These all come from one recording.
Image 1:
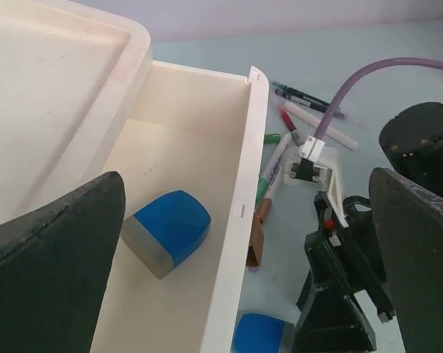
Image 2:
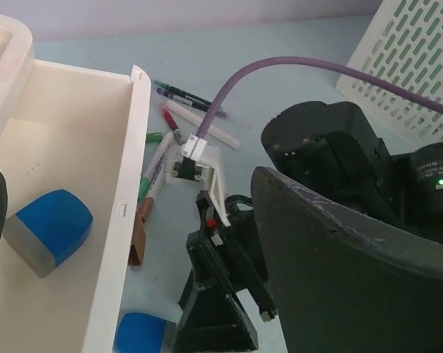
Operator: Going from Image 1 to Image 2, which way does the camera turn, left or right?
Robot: right
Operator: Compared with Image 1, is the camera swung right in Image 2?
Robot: yes
